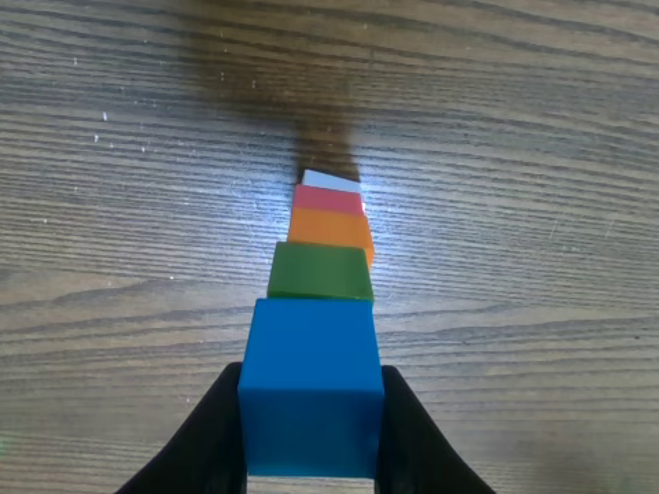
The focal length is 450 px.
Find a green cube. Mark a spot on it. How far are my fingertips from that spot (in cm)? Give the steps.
Where the fingertips would meet: at (309, 389), depth ≈ 9.9 cm
Green cube: at (317, 272), depth ≈ 11.0 cm
Ahead = object depth - fingertip depth = 11.0 - 9.9 = 1.1 cm
Right of the fingertips ≈ 0.2 cm
Down from the fingertips ≈ -2.5 cm
Distance = √(ahead² + right² + down²) = √(1.1² + 0.2² + (-2.5)²) = 2.7 cm
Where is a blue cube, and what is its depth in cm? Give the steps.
Location: (312, 379)
Opposite edges: (239, 388), (382, 388)
Size in the image = 382 - 239 = 143 px
True size ≈ 2.5 cm
Depth = focal length · true size / size in the image = 450 · 2.5 / 143 = 7.9 cm
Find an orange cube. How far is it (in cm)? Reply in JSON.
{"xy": [320, 227], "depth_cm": 14.0}
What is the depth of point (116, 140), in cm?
19.4
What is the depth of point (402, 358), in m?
0.25
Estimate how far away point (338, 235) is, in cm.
13.8
